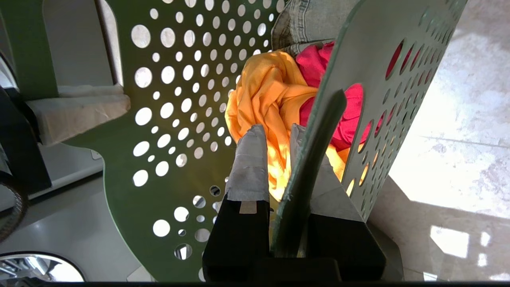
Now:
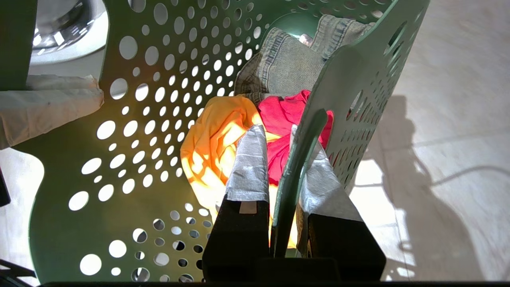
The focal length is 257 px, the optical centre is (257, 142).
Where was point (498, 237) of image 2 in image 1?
out of view
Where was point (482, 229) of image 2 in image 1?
out of view
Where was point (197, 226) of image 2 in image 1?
out of view
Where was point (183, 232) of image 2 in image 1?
out of view
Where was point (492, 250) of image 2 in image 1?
out of view
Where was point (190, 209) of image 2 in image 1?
out of view
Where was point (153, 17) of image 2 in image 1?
out of view
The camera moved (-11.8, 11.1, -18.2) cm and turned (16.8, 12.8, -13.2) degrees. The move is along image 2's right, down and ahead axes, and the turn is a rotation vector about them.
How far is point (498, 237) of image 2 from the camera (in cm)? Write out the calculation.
In image 1: out of view, so can't triangulate
Depth: about 61.0 cm
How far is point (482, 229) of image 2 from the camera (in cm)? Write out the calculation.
In image 1: out of view, so can't triangulate
Depth: about 60.2 cm
